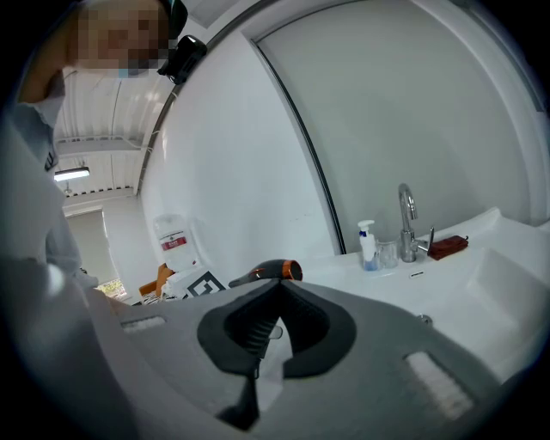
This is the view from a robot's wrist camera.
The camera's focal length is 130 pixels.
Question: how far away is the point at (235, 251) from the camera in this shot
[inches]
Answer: 31.5 in

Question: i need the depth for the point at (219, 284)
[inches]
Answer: 8.2 in

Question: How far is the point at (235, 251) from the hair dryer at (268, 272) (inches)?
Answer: 23.6 in

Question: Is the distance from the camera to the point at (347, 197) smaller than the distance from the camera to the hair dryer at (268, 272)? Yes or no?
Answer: no

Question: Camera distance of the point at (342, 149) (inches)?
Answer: 21.4 in

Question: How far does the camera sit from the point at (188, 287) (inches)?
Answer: 7.3 in

